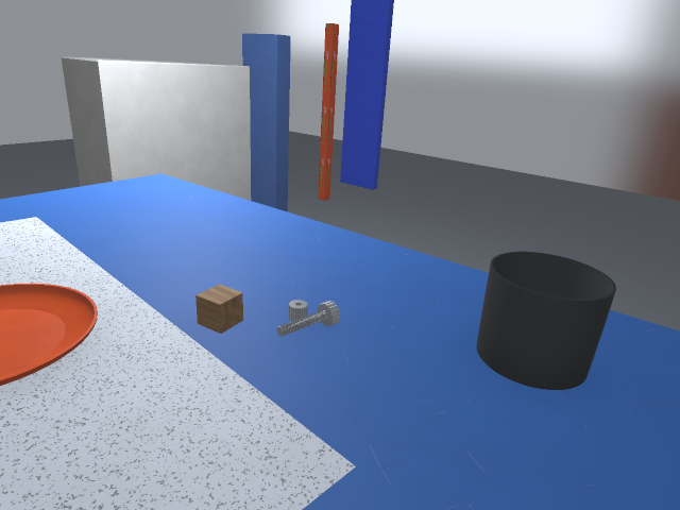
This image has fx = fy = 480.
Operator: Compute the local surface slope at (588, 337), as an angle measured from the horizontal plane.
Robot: Roughly 89 deg.
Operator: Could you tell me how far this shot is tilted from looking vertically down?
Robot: Roughly 68 deg.
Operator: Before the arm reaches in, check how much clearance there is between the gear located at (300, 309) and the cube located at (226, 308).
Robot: Roughly 45mm.
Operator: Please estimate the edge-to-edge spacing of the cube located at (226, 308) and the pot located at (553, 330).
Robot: Roughly 226mm.
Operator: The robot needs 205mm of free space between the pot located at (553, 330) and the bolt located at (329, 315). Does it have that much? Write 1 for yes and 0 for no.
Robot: 0
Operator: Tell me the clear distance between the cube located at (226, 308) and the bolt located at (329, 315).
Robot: Roughly 49mm.
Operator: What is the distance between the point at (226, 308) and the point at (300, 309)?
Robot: Roughly 71mm.
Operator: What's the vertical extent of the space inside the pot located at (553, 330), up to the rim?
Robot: Roughly 77mm.
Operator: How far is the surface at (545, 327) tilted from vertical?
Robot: Roughly 1 deg.
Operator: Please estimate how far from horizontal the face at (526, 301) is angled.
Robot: Roughly 90 deg.
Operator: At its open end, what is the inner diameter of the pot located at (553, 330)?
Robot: Roughly 97mm.
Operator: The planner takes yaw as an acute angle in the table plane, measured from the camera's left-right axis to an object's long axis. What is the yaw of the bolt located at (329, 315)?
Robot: Roughly 41 deg.
